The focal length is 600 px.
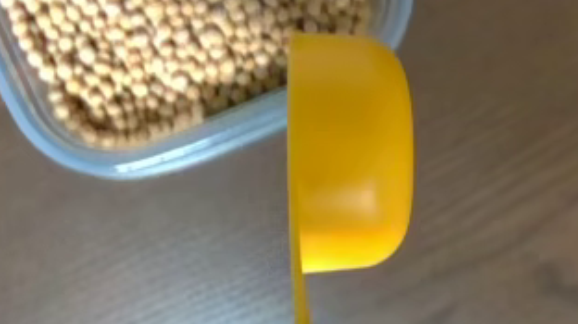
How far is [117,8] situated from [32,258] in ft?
0.44

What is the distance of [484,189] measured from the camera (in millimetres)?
307

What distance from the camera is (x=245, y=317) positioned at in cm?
30.3

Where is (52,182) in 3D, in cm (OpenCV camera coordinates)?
(-11.5, 1.0, 29.5)

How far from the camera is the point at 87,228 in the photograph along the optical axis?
0.30m

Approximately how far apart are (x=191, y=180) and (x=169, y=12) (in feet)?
0.29

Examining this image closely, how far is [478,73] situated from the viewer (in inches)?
12.01

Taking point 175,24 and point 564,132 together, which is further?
point 564,132

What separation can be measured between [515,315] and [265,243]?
0.14 meters

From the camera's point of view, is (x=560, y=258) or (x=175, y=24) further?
(x=560, y=258)

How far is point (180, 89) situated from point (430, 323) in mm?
175

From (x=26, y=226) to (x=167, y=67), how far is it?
0.12 m

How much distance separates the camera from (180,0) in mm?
243

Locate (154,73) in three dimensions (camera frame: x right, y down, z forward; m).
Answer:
(-0.055, -0.036, 0.251)

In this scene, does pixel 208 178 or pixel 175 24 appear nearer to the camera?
pixel 175 24

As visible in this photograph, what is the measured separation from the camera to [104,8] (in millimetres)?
242

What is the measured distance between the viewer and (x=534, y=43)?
306 mm

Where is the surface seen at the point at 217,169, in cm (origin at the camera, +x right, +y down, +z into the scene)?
(-3.5, 0.4, 29.9)

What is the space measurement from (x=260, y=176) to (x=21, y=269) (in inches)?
4.99

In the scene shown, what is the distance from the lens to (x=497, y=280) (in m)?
0.31

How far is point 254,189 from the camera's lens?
0.30 m
